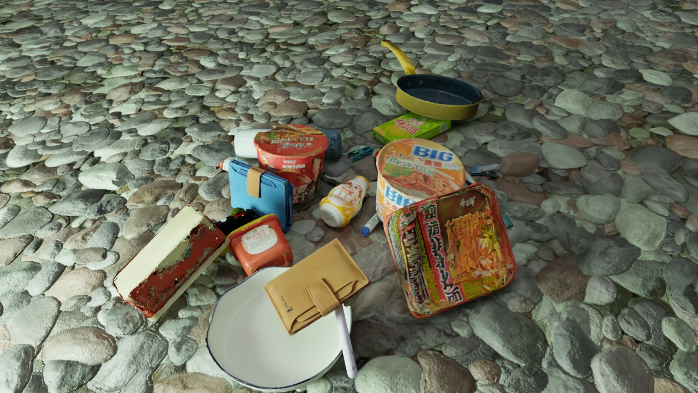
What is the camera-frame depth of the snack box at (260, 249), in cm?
81.2
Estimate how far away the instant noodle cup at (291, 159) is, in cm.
94.1
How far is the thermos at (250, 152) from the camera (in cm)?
105.2
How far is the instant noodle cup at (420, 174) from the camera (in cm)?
86.3
